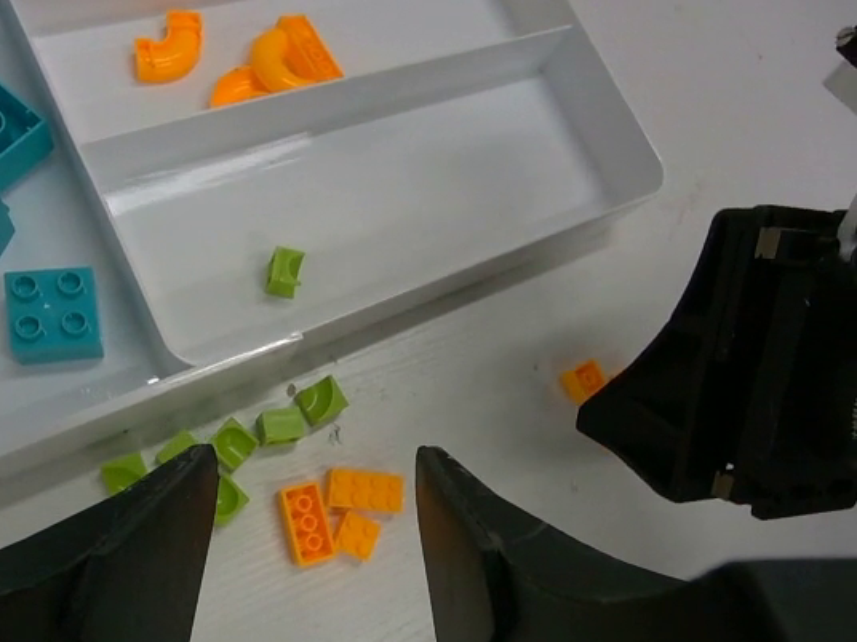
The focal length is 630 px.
What's the distance from the claw tips to the orange lego at (x=307, y=527) (inches)? Round it. Digits only. Answer: 4
How far forward, along the gripper's axis, is the tray at (x=478, y=134) from the tips of the jaws (inches)? Round it. Digits only. Answer: 9
How far apart sideways are the gripper tips and the tray at (x=478, y=134), and in what direction (inches)? Round it. Digits only. Use signs: + is left. Answer: -3
